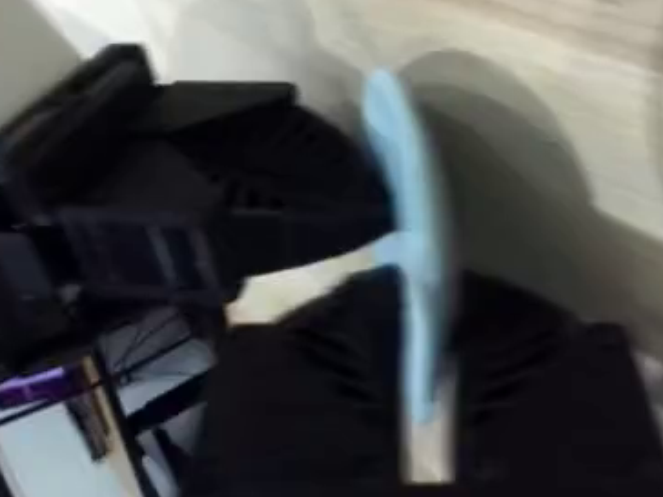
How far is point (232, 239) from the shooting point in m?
0.214

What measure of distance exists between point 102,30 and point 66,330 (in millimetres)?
209

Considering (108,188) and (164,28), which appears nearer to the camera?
(108,188)

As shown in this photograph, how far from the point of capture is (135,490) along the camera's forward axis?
210.4cm

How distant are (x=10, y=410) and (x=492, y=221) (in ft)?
7.725

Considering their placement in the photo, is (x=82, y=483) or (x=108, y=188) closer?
(x=108, y=188)

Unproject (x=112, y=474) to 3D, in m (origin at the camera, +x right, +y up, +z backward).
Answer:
(-0.788, -0.823, -2.566)

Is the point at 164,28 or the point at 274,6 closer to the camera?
the point at 274,6

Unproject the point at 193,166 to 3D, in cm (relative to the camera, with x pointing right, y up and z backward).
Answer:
(-4.4, 2.7, -22.6)

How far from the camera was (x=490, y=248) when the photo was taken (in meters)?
0.224

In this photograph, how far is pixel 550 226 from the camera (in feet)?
0.644

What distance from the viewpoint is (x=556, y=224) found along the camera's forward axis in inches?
7.66

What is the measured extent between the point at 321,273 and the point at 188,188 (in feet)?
0.455

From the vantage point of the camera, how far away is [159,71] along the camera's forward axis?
1.363 feet

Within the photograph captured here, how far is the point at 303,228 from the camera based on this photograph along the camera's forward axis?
0.716 feet

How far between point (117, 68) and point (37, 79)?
1.12 inches

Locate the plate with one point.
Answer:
(408, 212)

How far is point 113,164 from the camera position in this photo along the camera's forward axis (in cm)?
23.4
